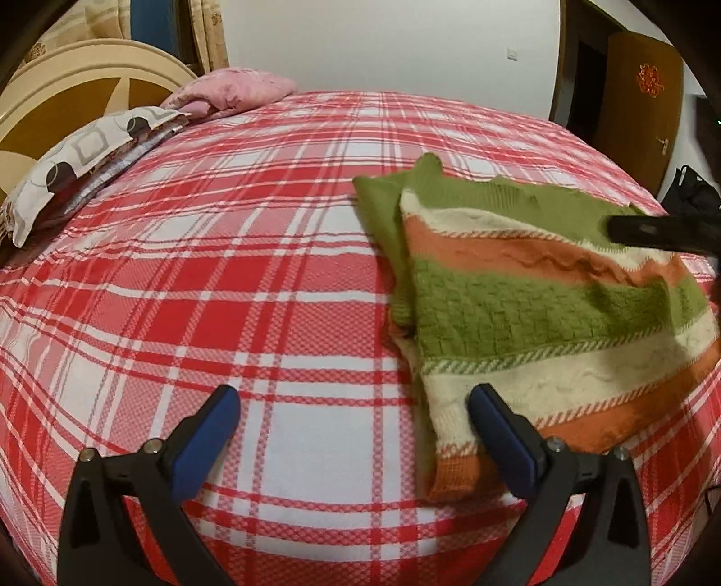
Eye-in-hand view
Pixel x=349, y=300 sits 0.148 metres from the camera.
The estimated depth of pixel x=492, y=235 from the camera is 0.156 metres.
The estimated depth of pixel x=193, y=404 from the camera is 0.108 metres.
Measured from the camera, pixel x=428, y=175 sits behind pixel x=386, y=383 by 0.091 metres.
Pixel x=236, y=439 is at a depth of 0.099 metres.
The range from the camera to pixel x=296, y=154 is 0.303 metres.
